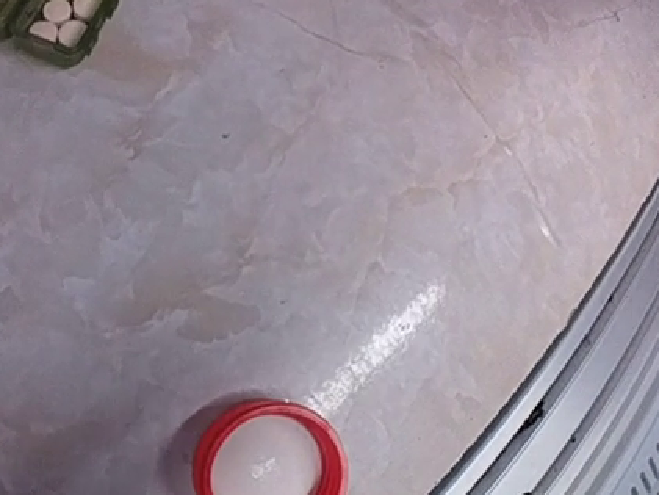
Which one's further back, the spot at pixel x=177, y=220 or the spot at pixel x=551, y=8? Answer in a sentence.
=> The spot at pixel x=551, y=8 is further.
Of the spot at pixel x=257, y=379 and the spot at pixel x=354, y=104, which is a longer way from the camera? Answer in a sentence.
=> The farther one is the spot at pixel x=354, y=104.
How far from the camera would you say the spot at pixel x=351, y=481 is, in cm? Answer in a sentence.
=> The depth is 19.6 centimetres.
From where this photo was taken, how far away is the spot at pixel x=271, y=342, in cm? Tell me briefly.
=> Roughly 19.4 centimetres.
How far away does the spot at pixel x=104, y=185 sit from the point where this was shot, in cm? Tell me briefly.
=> Around 18.0 centimetres.
